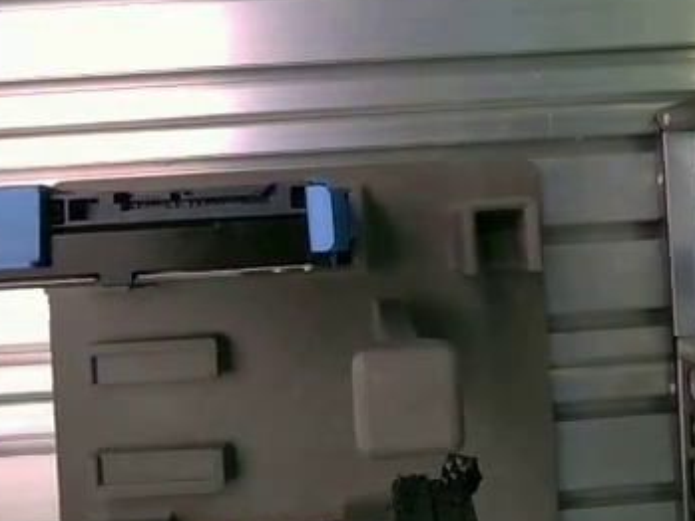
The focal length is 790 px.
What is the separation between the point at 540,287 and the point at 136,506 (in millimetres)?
200

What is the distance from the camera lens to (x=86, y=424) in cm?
35.3

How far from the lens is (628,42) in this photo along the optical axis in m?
0.35

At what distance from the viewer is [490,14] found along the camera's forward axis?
35.0 cm

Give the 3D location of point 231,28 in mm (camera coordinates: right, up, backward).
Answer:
(-52, 105, -354)

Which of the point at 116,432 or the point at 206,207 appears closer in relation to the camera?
the point at 206,207

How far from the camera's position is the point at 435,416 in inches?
8.33

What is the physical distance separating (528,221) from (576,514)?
0.461 feet

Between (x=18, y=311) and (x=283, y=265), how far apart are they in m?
0.21

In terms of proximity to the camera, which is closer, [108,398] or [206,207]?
[206,207]

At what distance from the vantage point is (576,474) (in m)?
0.36

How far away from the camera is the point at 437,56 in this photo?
352 mm

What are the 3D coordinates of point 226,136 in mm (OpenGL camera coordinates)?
(-54, 56, -356)

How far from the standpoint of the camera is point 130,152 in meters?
0.36

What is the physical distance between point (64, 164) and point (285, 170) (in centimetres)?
10.0

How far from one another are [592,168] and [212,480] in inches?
8.47

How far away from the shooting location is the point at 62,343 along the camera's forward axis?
352 millimetres

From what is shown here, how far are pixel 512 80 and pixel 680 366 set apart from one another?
14.7 centimetres

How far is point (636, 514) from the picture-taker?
35.6 centimetres

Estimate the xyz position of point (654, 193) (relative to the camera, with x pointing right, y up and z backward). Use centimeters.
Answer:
(13.9, 3.0, -35.1)

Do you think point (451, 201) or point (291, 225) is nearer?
point (291, 225)
